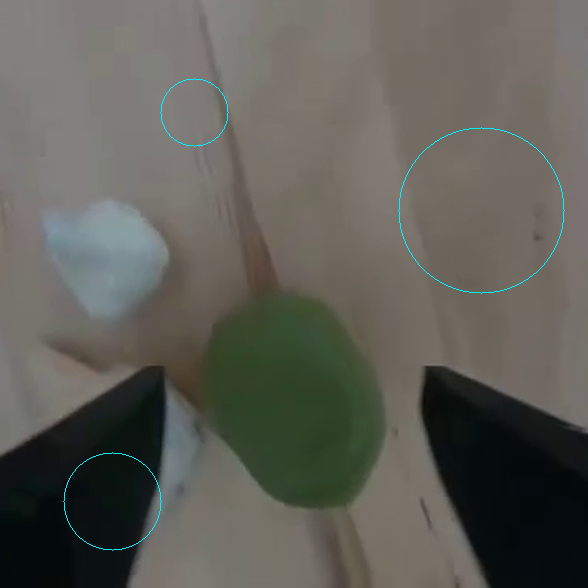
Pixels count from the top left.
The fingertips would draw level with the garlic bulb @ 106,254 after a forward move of 0.044 m.
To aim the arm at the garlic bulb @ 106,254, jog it 0.050 m to the left and 0.016 m up.
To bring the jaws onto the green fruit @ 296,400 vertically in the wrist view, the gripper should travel 0.015 m down.
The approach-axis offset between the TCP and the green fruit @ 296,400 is 0.019 m.
